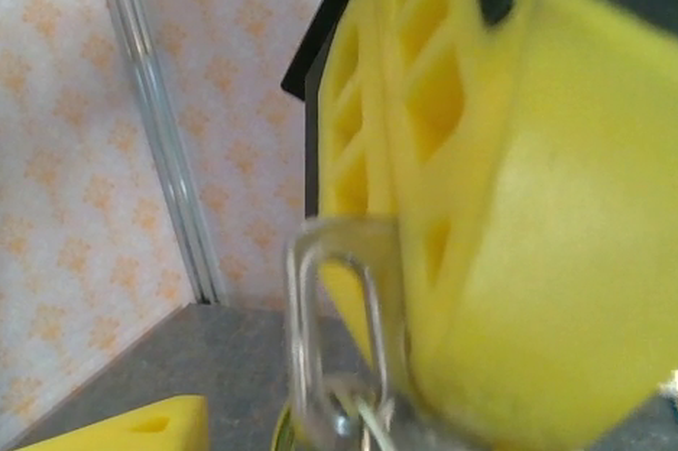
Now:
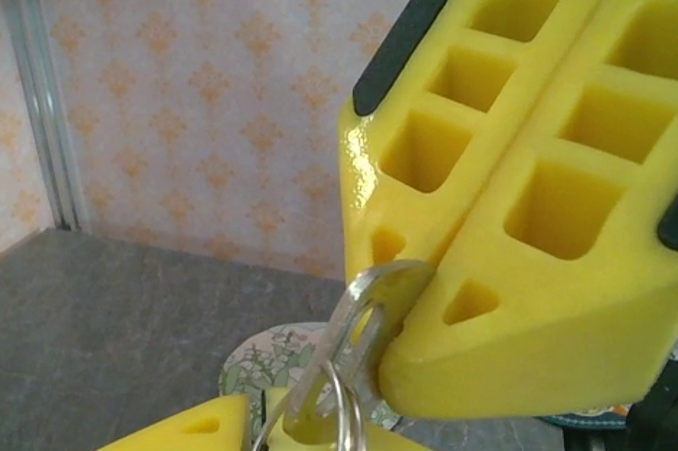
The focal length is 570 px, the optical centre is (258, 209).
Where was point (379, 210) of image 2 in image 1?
moved
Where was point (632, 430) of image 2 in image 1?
out of view
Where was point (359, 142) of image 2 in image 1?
moved
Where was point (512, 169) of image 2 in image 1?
moved
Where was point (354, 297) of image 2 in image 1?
moved
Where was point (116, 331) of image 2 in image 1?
[260, 398]
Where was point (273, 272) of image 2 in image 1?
hidden
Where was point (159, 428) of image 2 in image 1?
on the gripper
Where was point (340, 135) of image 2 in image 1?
moved
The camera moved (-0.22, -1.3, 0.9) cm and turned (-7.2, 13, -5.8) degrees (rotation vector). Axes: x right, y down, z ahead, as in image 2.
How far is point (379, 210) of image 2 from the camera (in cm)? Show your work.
Match in image 1: it moved, so can't triangulate
Estimated depth ≈ 7.6 cm
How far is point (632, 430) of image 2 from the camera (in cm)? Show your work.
Match in image 1: out of view, so can't triangulate
Estimated depth ≈ 34.5 cm
